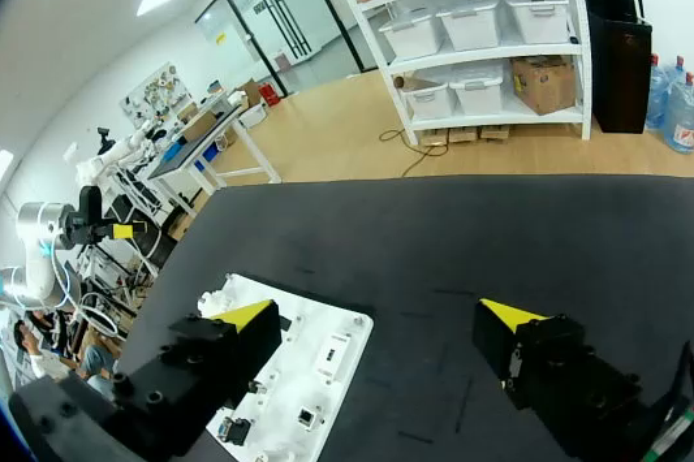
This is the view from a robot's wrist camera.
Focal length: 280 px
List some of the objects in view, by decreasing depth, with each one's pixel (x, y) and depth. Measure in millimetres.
1. cardboard box: [250, 89]; 3181 mm
2. cardboard box: [206, 121]; 1580 mm
3. cardboard box: [460, 134]; 1561 mm
4. white storage bin: [429, 102]; 1484 mm
5. cardboard box: [490, 132]; 1464 mm
6. white metal shelf: [514, 111]; 1341 mm
7. white storage bin: [477, 87]; 1305 mm
8. white storage bin: [414, 33]; 1211 mm
9. cardboard box: [544, 83]; 1109 mm
10. white metal shelf: [511, 46]; 1026 mm

